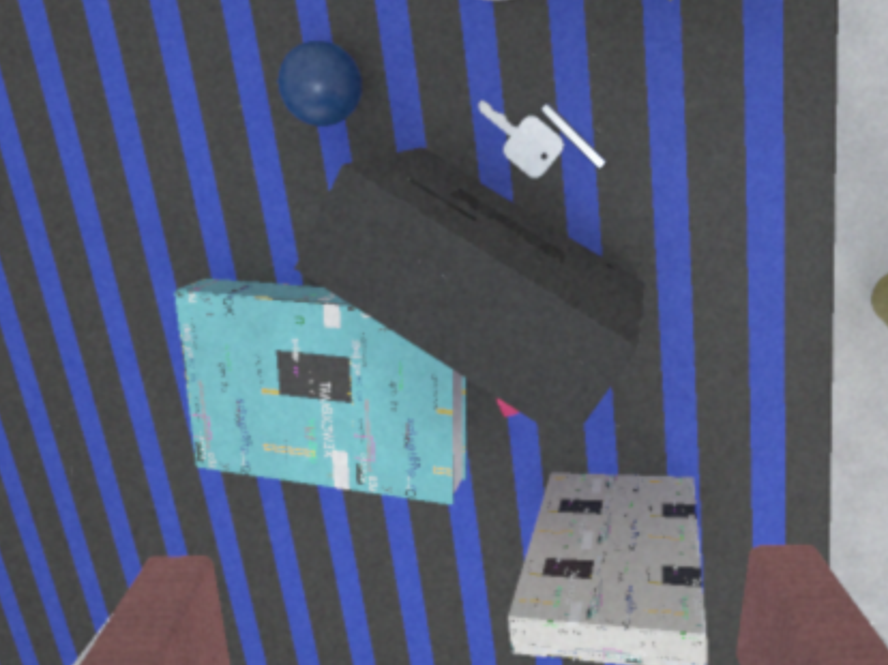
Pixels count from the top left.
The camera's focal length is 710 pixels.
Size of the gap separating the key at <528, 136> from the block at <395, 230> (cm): 1.8cm
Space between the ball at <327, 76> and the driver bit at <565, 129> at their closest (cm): 9.5cm
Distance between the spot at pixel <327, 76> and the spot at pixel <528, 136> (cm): 10.6cm
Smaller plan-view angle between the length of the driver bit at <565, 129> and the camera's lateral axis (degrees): 42°
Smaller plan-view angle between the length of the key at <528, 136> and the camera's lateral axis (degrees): 37°
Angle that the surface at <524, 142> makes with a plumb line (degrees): 90°
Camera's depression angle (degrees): 65°
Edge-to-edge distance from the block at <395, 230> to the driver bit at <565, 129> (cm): 3.9cm
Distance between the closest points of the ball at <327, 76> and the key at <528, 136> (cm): 6.2cm
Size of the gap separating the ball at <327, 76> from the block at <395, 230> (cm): 3.7cm
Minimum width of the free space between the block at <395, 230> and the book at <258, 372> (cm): 0.9cm
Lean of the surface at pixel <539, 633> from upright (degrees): 89°
